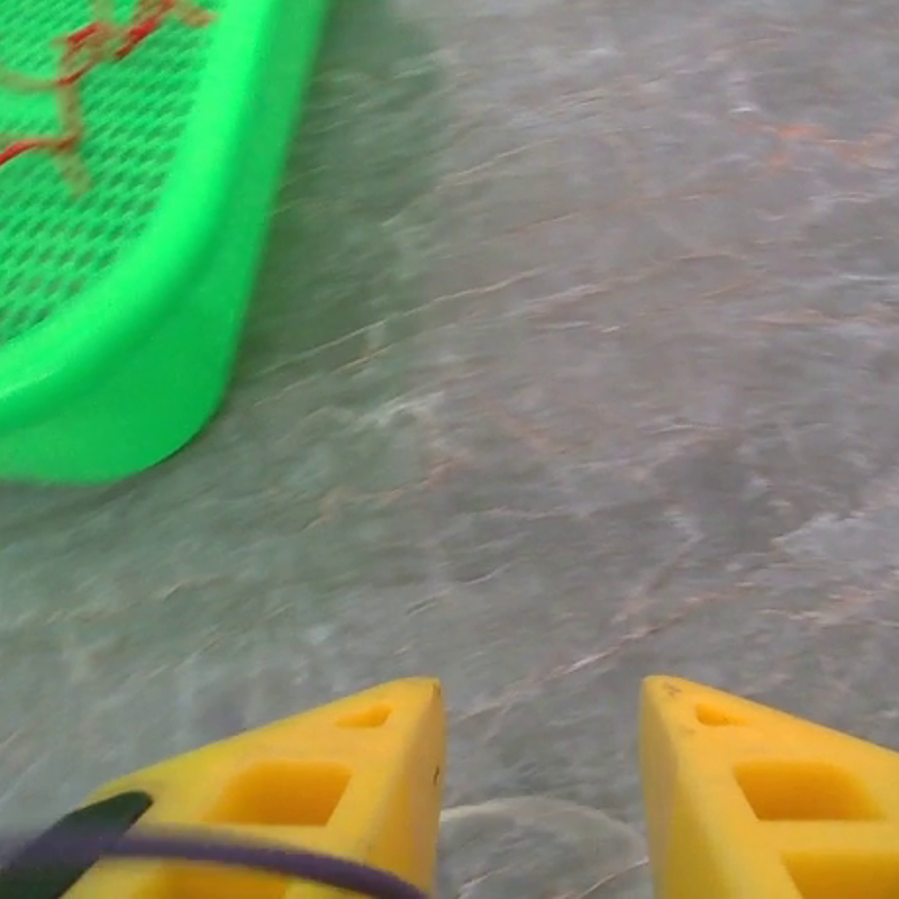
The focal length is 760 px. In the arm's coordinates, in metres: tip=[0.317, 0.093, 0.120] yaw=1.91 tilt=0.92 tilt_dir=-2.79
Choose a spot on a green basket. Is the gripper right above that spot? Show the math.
Green basket: at (78, 317)
Where the gripper would land: (552, 761)
Error right in the image ≈ -0.081 m
Error up in the image ≈ 0.065 m
Image right, in the arm's axes = (cos(yaw), sin(yaw)) = (cos(1.91), sin(1.91)) = (-0.333, 0.943)
Image up, in the arm's axes = (-sin(yaw), cos(yaw)) = (-0.943, -0.333)
Move = error right · image right + error up · image up = -0.081 · (-0.333, 0.943) + 0.065 · (-0.943, -0.333) = (-0.034, -0.098) m
New position = tip + move = (0.317, 0.093) + (-0.034, -0.098) = (0.283, -0.005) m
Length of the move = √((-0.034)² + (-0.098)²) = 0.104 m
Lined up (within 0.02 m)? 0.104 ≥ 0.02, so no
